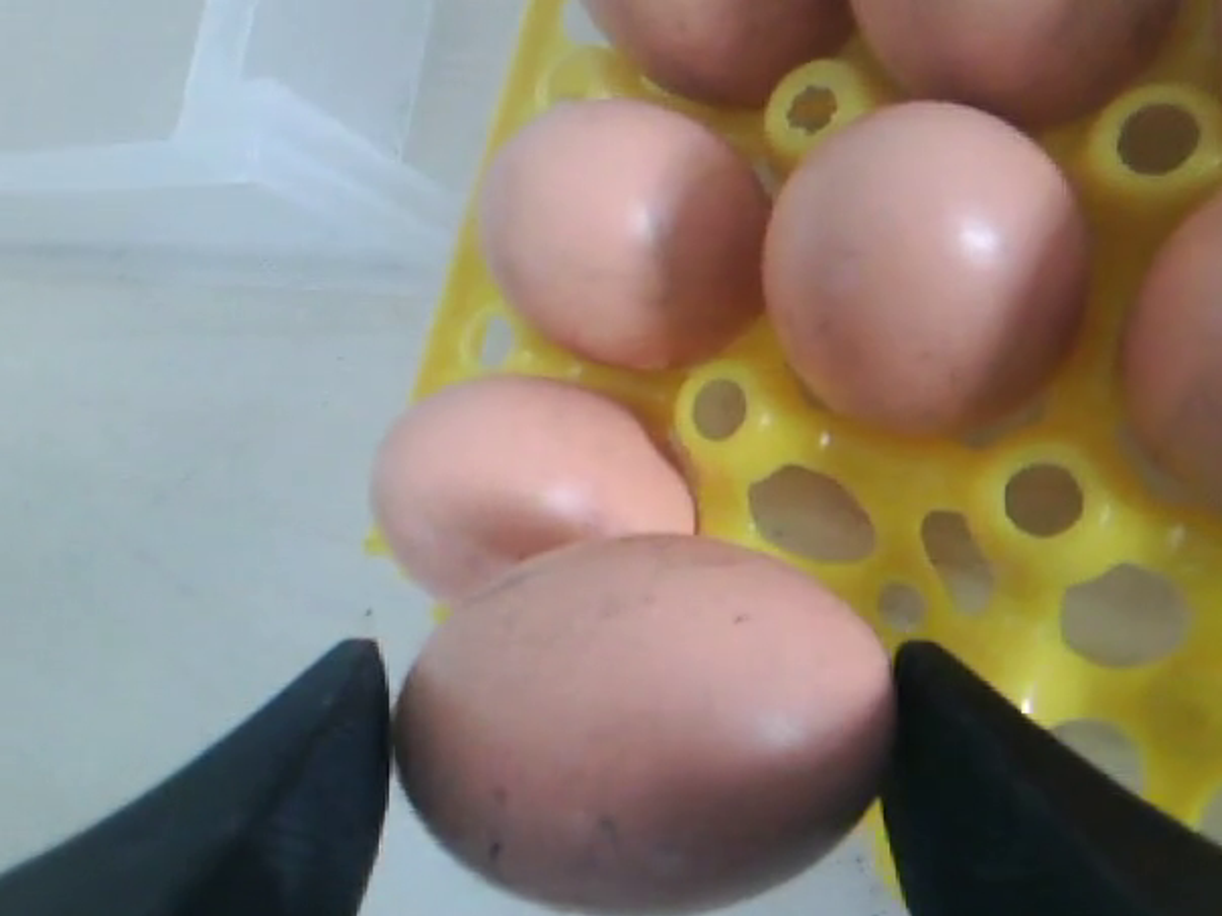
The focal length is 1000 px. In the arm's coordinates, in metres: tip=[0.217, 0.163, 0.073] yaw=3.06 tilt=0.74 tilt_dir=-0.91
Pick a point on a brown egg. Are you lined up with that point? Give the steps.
Brown egg: at (645, 692)
Going straight down, the gripper lands at: (640, 710)
Offset right in the picture ≈ 0.014 m
Offset up in the picture ≈ 0.004 m
Picture right, in the arm's axes = (cos(yaw), sin(yaw)) = (cos(3.06), sin(3.06)) = (-0.997, 0.082)
Picture up, in the arm's axes = (-sin(yaw), cos(yaw)) = (-0.082, -0.997)
Move = offset right × picture right + offset up × picture up = 0.014 × (-0.997, 0.082) + 0.004 × (-0.082, -0.997) = (-0.014, -0.003) m
Goal = tip + move = (0.217, 0.163) + (-0.014, -0.003) = (0.203, 0.160) m
Length of the move = √((-0.014)² + (-0.003)²) = 0.014 m
Lined up (within 0.02 m)? 0.014 < 0.02, so yes
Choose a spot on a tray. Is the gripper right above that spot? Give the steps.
Tray: at (912, 509)
Going straight down, the gripper lands at: (640, 710)
Offset right in the picture ≈ 0.024 m
Offset up in the picture ≈ 0.026 m
Picture right, in the arm's axes = (cos(yaw), sin(yaw)) = (cos(3.06), sin(3.06)) = (-0.997, 0.082)
Picture up, in the arm's axes = (-sin(yaw), cos(yaw)) = (-0.082, -0.997)
Move = offset right × picture right + offset up × picture up = 0.024 × (-0.997, 0.082) + 0.026 × (-0.082, -0.997) = (-0.026, -0.024) m
Goal = tip + move = (0.217, 0.163) + (-0.026, -0.024) = (0.191, 0.139) m
Length of the move = √((-0.026)² + (-0.024)²) = 0.035 m
Lined up (within 0.02 m)? 0.035 ≥ 0.02, so no
